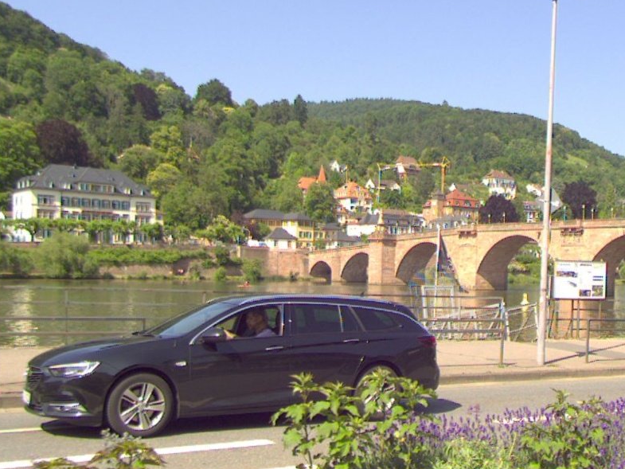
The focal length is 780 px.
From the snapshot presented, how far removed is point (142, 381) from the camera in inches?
319

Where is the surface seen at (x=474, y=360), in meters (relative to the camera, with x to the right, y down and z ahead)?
(3.06, 2.27, 14.41)

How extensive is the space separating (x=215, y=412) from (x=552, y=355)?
8883 mm

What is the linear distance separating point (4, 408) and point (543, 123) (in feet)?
35.9

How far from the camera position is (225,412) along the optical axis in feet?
30.3

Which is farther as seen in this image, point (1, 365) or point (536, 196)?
point (536, 196)

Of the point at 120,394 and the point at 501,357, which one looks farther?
the point at 501,357

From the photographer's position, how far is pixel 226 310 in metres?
8.75

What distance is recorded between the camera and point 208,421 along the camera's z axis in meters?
8.67

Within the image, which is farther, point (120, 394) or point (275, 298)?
point (275, 298)

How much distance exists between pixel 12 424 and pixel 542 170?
10865 mm

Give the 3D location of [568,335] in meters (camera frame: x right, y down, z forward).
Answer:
(6.77, 2.54, 20.05)

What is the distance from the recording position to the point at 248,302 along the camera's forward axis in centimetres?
894

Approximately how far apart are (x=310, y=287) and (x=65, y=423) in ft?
30.3

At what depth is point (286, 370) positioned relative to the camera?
13.3 ft

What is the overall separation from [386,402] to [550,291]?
1784 centimetres

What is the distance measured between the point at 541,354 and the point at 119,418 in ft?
33.8

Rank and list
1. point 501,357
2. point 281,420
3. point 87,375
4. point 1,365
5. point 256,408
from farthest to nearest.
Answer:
point 501,357 → point 1,365 → point 256,408 → point 281,420 → point 87,375

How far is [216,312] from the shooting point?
28.6 ft

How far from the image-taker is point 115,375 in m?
8.00

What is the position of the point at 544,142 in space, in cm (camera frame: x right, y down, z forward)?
(462, -176, 1538)

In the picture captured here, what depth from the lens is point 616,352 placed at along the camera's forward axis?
54.8 feet

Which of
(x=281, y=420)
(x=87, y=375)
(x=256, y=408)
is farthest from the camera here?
(x=256, y=408)
